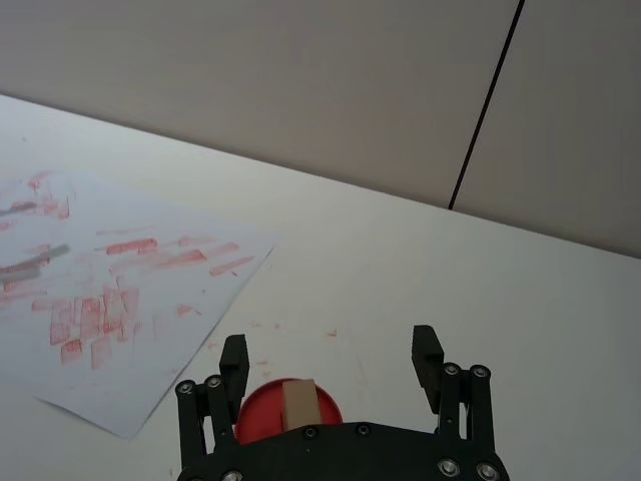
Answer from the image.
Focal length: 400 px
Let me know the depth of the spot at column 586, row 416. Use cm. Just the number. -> 28.8
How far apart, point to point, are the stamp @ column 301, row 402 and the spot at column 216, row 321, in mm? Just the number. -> 134
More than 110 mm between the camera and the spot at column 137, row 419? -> Yes
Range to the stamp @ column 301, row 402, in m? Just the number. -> 0.202
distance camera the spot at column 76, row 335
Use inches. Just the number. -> 11.4
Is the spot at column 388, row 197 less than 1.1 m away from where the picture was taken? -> Yes
